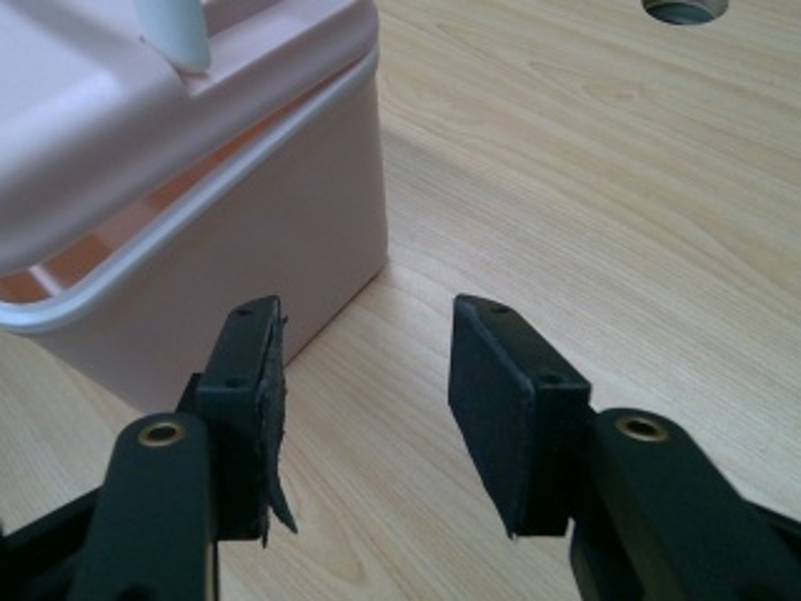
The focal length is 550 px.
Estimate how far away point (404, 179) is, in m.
0.32
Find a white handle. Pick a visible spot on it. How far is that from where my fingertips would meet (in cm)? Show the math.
Where the fingertips would meet: at (364, 342), depth ≈ 11.2 cm
White handle: at (173, 28), depth ≈ 13.5 cm
Ahead = object depth − fingertip depth = 13.5 − 11.2 = 2.3 cm
Right of the fingertips ≈ -4.6 cm
Down from the fingertips ≈ -7.6 cm
Distance = √(ahead² + right² + down²) = √(2.3² + (-4.6)² + (-7.6)²) = 9.2 cm
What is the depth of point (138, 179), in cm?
14.4
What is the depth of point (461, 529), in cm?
22.3
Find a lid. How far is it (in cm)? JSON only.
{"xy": [11, 118], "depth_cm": 12.6}
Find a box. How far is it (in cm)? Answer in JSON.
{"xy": [128, 194], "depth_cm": 14.4}
